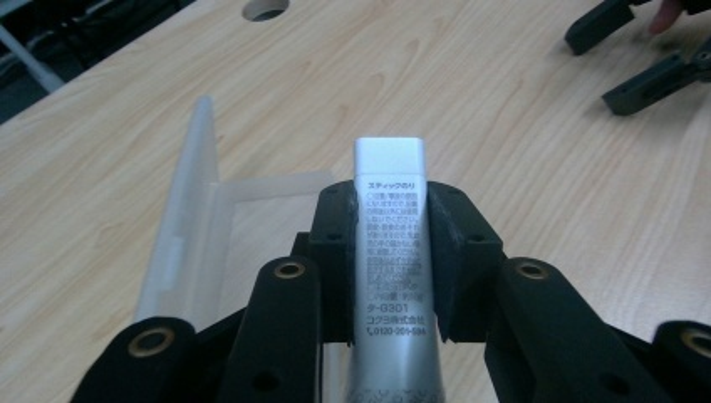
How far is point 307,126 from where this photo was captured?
269 mm

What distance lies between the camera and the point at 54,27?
4.319ft

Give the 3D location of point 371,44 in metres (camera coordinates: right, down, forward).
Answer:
(0.013, -0.135, 0.312)

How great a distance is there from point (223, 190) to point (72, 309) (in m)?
0.111

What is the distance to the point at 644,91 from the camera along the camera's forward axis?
0.214 meters

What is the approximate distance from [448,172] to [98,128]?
0.942 feet

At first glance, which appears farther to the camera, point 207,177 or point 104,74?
point 104,74

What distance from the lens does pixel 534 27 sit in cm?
29.5

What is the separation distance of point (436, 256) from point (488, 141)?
0.173m

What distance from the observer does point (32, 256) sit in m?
0.240

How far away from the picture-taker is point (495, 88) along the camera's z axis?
0.264 meters

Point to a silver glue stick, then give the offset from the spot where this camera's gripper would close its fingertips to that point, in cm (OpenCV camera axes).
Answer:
[388, 252], offset (-0.1, 0.5, -2.2)

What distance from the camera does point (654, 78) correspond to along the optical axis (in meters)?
0.206

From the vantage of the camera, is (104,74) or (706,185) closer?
(706,185)

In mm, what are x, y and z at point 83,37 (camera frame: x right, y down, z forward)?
(-982, -591, 1300)

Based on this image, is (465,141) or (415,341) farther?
(465,141)

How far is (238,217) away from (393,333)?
0.173m

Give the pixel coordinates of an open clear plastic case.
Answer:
[193,209]

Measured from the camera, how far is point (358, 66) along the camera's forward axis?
29.9cm
